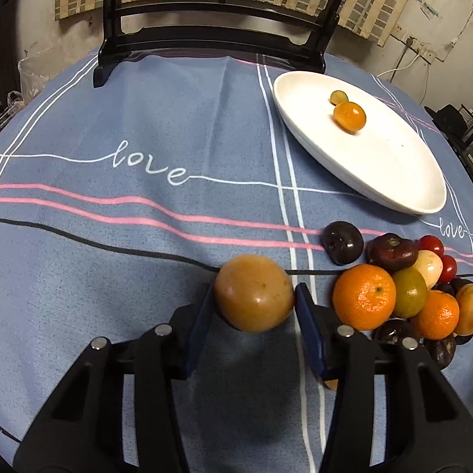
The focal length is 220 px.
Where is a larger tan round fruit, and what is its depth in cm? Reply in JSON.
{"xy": [254, 293], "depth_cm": 10.5}
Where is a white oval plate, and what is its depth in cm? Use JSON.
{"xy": [385, 161], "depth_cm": 23.7}
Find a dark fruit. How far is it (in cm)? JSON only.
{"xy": [341, 238], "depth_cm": 14.6}
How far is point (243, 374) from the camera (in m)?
0.11
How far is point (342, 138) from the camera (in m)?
0.23
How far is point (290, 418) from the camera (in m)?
0.10
